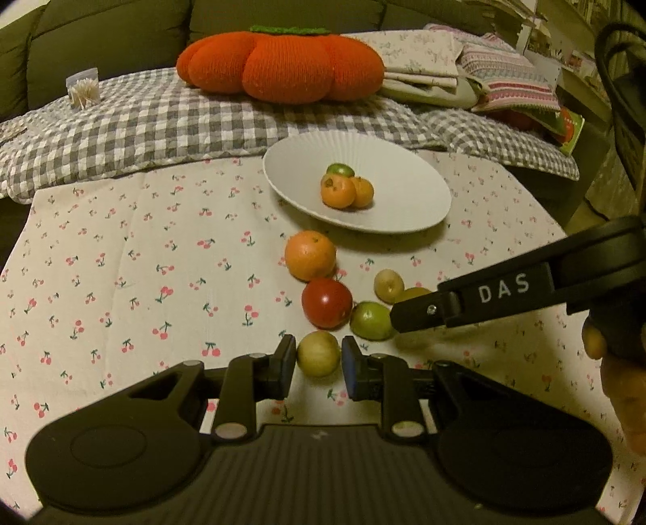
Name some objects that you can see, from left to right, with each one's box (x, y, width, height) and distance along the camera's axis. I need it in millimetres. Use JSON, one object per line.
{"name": "checkered quilt", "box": [0, 68, 446, 135], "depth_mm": 337}
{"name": "orange pumpkin cushion", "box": [176, 31, 208, 73], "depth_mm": 338}
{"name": "white plate", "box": [263, 131, 188, 103], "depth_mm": 342}
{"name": "orange fruit", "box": [285, 231, 51, 51], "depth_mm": 239}
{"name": "red tomato", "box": [302, 278, 51, 51], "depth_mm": 214}
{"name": "orange fruit", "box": [321, 174, 36, 35], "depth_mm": 293}
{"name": "green lime", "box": [326, 163, 29, 14], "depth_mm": 342}
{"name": "folded floral fabric", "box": [346, 30, 115, 48], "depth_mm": 555}
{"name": "orange fruit", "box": [349, 176, 25, 32], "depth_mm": 314}
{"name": "folded floral fabric", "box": [384, 71, 73, 18], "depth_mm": 538}
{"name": "patterned pillow", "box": [416, 108, 163, 73], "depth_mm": 503}
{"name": "patterned pillow", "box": [459, 43, 101, 69], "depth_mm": 527}

